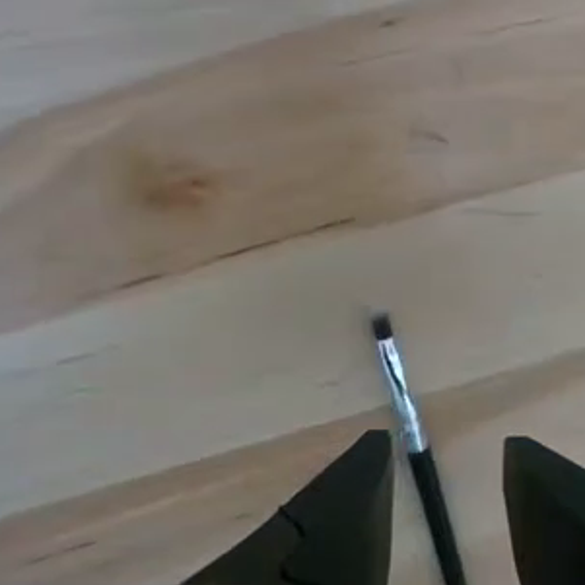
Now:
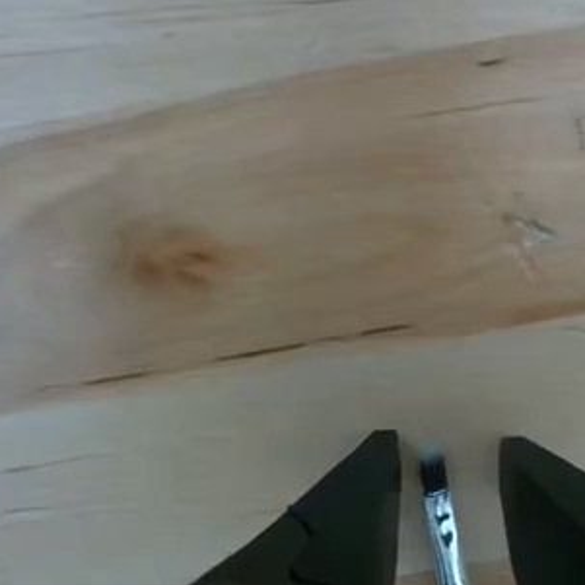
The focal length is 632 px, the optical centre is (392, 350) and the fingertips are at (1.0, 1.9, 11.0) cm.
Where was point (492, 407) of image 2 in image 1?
[422, 275]
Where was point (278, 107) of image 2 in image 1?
[242, 67]
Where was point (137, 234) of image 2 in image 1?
[146, 170]
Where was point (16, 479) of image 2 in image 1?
[70, 367]
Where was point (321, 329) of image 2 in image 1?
[290, 227]
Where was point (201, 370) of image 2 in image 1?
[205, 268]
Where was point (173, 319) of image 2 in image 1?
[180, 232]
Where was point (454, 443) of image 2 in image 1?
[396, 306]
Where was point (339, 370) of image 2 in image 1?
[306, 258]
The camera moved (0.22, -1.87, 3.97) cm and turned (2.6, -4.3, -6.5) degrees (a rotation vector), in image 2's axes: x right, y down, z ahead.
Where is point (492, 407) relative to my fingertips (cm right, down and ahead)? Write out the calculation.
Same point in image 1: (422, 275)
Lens distortion: small
With the camera's turn undone = (422, 275) rotated by (-2.6, 4.3, 6.5) degrees = (476, 310)
Parallax in y = 310 - 407 = -97 px
Pixels from centre = 310 - 350 = -40 px
Depth = (focal length * move down - pixels from centre * move ahead) / parallax = (632 * (-1.87) - (-40) * 3.97) / (-97) = (-1181.84 - (-158.8)) / (-97) = -1023.04 / (-97) = 10.5 cm
Right of the camera = (x - centre x) * depth / focal length = (492 - 392) * 10.5 / 632 = 1.7 cm
Down from the camera = (y - centre y) * depth / focal length = (407 - 350) * 10.5 / 632 = 0.9 cm
From the fingertips = (right, down, depth) - fingertips = (1.7, 0.9, 10.5) - (1.0, 1.9, 11.0) = (0.7, -1.0, -0.5) cm
Would closing now pinch that exact spot? maybe
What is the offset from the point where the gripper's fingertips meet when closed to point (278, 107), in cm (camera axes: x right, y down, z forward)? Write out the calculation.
Same point in image 1: (242, 67)
Lens distortion: small
With the camera's turn undone = (242, 67) rotated by (-2.6, 4.3, 6.5) degrees = (324, 92)
Parallax in x = 324 - 278 = 46 px
Pixels from centre = 324 - 392 = -68 px
Depth = (focal length * move right - pixels from centre * move ahead) / parallax = (632 * 0.22 - (-68) * 3.97) / 46 = (139.04 - (-269.96)) / 46 = 409 / 46 = 8.9 cm
Right of the camera = (x - centre x) * depth / focal length = (278 - 392) * 8.9 / 632 = -1.6 cm
Down from the camera = (y - centre y) * depth / focal length = (107 - 350) * 8.9 / 632 = -3.4 cm
From the fingertips = (right, down, depth) - fingertips = (-1.6, -3.4, 8.9) - (1.0, 1.9, 11.0) = (-2.6, -5.3, -2.1) cm
Would closing now pinch that exact spot? no
